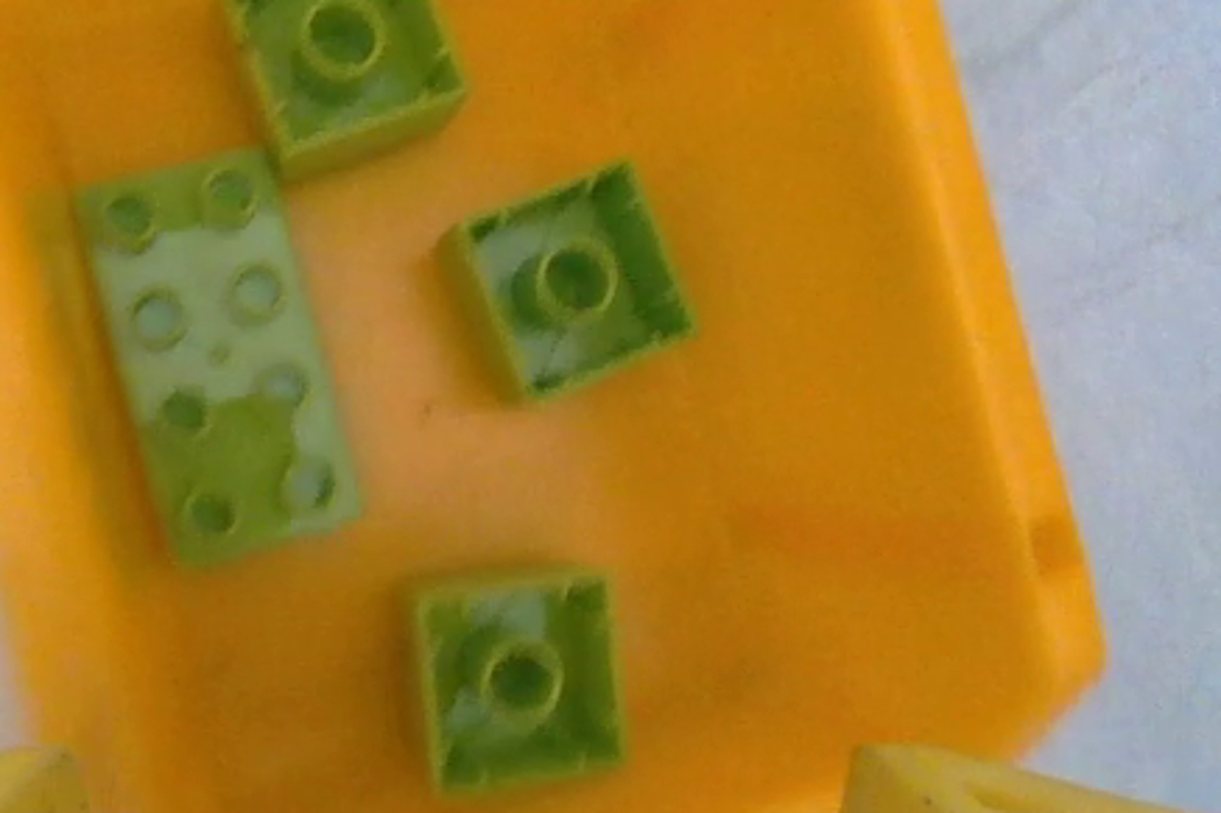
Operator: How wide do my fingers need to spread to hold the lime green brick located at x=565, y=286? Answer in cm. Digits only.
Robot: 3.3
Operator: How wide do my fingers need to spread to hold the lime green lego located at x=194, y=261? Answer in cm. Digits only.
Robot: 3.1
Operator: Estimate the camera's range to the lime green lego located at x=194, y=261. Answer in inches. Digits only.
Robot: 6.9
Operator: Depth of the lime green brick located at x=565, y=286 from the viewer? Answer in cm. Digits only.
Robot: 18.2
